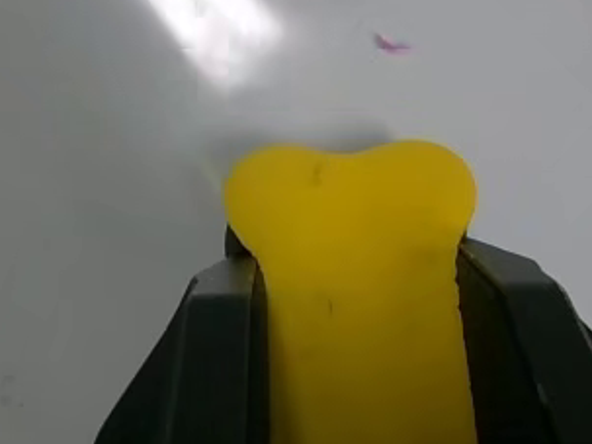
Need depth of the yellow eraser seen at (350, 323) from the camera. Report lengths in millimetres. No need to be exact. Digits only. -> 89
Please compute the straight-line distance between the spot at pixel (469, 184) and the yellow eraser seen at (350, 323). Report lengths in millimetres. No need to be exact. Digits only. -> 25
Please verify whether the lens is less than 150 mm from the spot at pixel (469, 184). (yes/no) -> Yes
What is the distance between the camera and the spot at pixel (335, 423), in millimetres? No need to be exact. Digits only. -> 85
How much distance separates the camera from the spot at pixel (473, 286), in millimetres? No need to be exact. Digits only. -> 86
